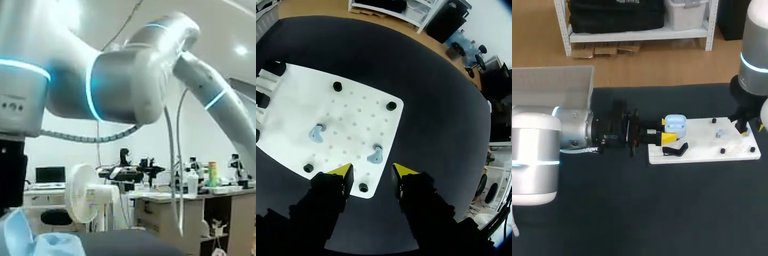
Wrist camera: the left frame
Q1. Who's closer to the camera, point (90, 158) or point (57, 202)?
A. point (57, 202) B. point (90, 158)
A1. A

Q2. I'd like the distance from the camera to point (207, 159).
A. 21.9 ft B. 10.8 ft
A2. B

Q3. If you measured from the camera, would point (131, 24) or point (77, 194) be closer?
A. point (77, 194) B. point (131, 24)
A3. A

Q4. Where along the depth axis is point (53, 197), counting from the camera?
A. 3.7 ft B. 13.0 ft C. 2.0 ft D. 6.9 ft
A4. D

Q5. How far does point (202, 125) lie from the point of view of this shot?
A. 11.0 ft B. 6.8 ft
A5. A

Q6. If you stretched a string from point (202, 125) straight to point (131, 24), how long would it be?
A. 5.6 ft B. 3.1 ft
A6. A

